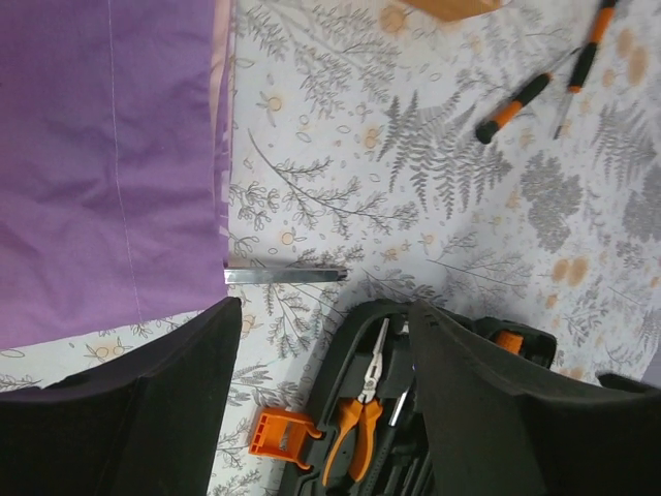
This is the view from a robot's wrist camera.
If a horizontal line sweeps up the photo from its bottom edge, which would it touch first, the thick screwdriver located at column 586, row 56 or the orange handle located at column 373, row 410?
the orange handle
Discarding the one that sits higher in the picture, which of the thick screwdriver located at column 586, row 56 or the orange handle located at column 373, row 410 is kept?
the orange handle
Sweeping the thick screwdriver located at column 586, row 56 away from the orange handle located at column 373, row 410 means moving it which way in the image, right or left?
right
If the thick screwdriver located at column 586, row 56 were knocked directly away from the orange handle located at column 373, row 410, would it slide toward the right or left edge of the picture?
right
